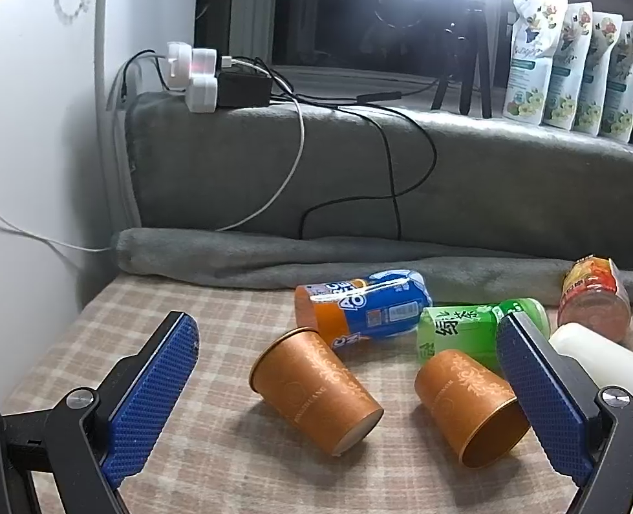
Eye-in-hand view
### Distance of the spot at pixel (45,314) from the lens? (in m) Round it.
That's 0.39 meters.

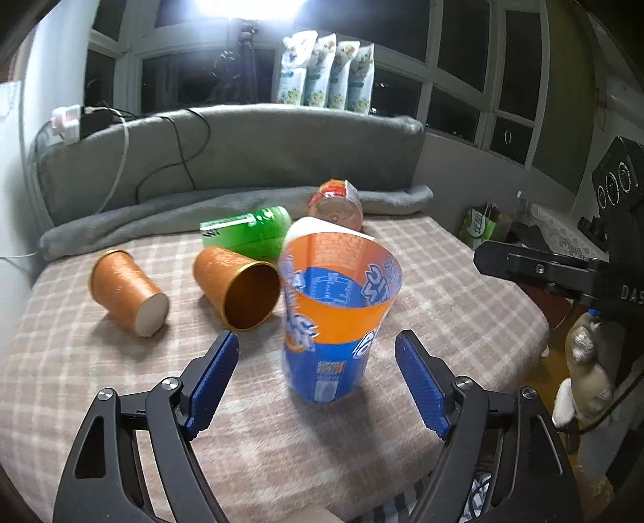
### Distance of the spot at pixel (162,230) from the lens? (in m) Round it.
That's 0.35 meters.

